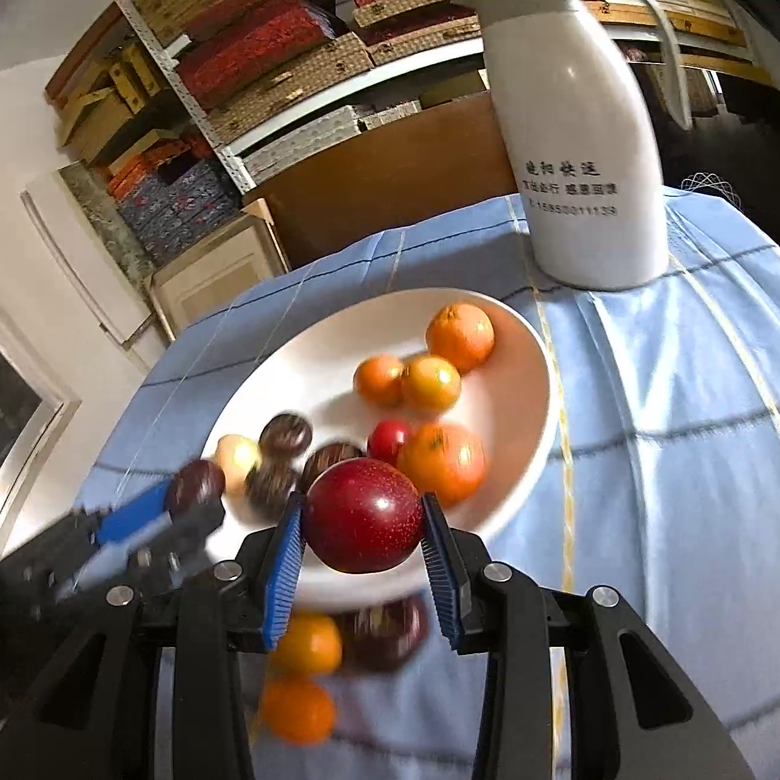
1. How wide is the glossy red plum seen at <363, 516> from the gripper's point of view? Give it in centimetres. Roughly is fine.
Approx. 4cm.
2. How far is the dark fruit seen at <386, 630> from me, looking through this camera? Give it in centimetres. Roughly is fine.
Approx. 15cm.
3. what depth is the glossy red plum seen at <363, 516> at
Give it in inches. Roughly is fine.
Approx. 4in.
